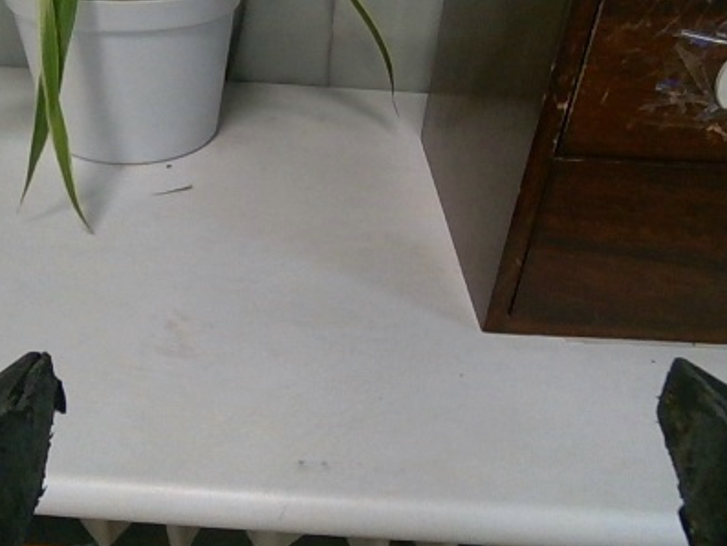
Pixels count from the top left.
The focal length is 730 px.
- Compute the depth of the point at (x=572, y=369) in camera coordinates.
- 16.0 inches
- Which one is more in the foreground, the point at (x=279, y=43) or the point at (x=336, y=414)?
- The point at (x=336, y=414)
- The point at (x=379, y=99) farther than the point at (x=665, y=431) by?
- 23.0 inches
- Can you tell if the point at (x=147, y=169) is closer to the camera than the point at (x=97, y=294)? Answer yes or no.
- No
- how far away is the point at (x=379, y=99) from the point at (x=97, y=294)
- 14.4 inches
